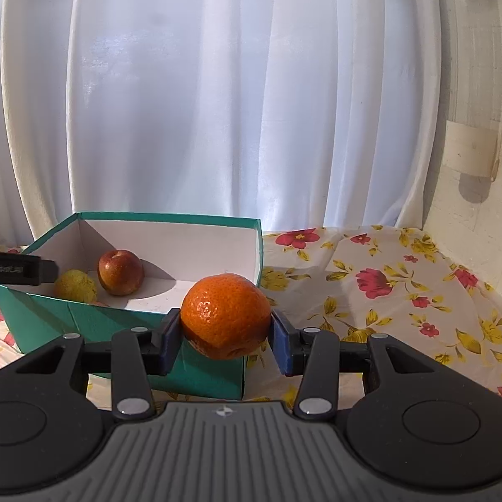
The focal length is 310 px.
Question: Hey, quick question: would the orange at (225, 314) be too wide for the gripper if the fingers open to 8 centimetres?
A. No
B. Yes
Answer: A

Question: Choose farther or closer: relative to the camera, which way must the box at (179, 250) move to reach the orange at (225, 314)?
A. closer
B. farther
Answer: A

